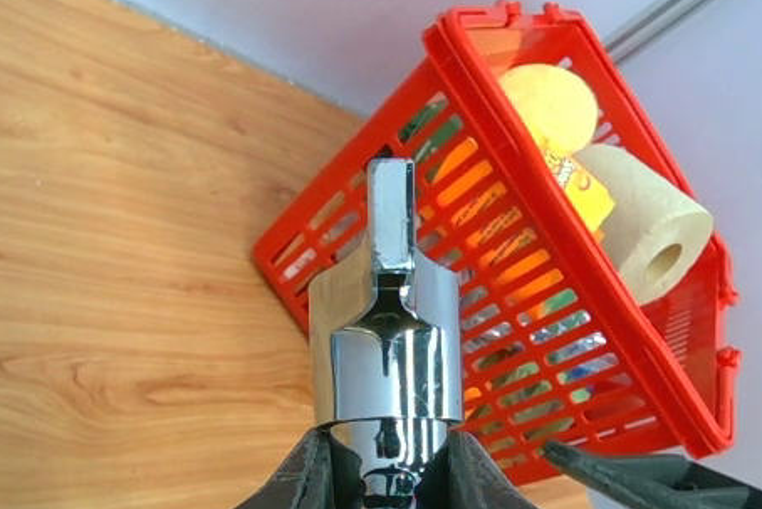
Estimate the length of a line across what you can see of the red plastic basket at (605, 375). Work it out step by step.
True span ≈ 30.9 cm
Opposite edges: (373, 116), (731, 402)
Span in the image = √((731 − 373)² + (402 − 116)²) = 458 px
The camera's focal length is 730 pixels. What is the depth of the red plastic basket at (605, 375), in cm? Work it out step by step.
Depth = focal length × true span / span in the image = 730 × 30.9 / 458 = 49.3 cm
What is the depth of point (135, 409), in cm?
42.4
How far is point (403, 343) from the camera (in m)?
0.124
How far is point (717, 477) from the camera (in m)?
0.230
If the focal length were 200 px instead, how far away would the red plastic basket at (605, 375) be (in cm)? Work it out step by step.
Depth = focal length × true span / span in the image = 200 × 30.9 / 458 = 13.5 cm
